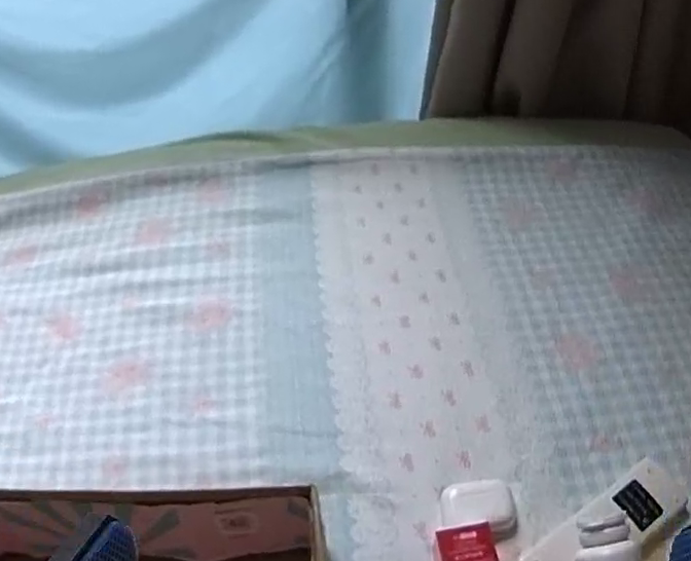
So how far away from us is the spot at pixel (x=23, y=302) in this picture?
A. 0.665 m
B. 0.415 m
A.
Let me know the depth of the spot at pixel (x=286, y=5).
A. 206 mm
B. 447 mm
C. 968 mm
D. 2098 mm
C.
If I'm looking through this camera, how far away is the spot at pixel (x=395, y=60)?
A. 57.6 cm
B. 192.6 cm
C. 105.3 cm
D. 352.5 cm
C.
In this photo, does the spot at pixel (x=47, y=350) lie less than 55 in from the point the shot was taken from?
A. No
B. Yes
B.
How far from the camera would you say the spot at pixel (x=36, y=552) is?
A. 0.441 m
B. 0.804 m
A.
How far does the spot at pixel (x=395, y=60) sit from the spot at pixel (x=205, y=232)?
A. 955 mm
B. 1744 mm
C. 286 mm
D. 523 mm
D.
